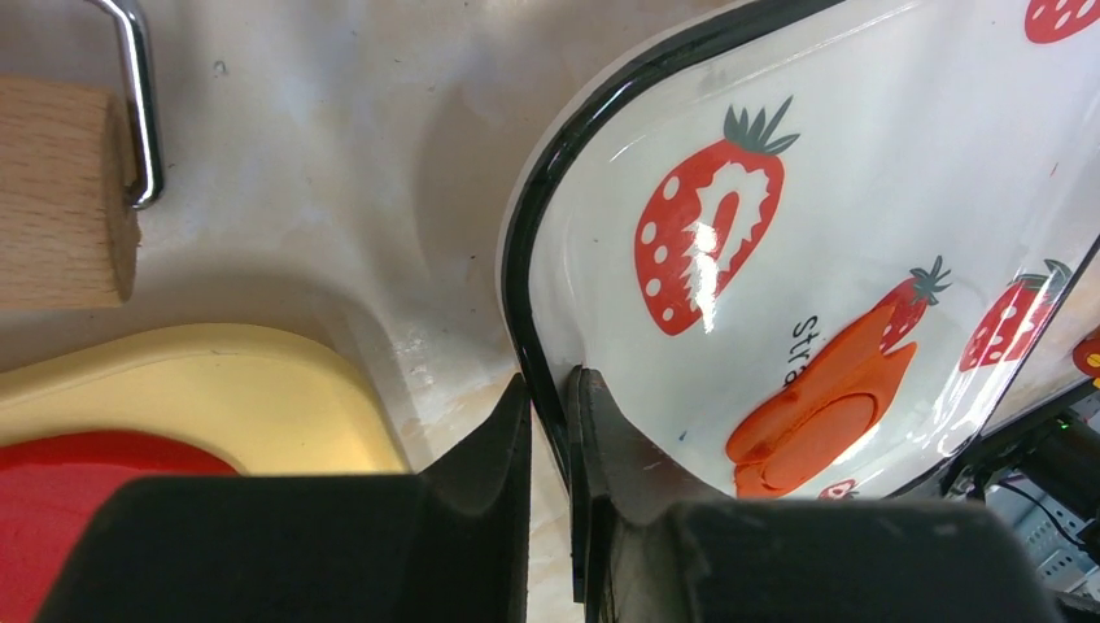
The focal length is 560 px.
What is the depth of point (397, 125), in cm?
10.6
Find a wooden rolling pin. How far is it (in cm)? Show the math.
Pixel: (65, 195)
Opposite edges: (70, 83), (70, 309)
Size in pixels = 309 - 83 = 226 px
Physical size ~ 2.9 cm
Depth = focal length * physical size / size in pixels = 560 * 2.9 / 226 = 7.2 cm
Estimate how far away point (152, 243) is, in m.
0.099
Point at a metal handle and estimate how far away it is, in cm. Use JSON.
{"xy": [136, 104], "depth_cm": 7.5}
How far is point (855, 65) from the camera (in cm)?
13.8
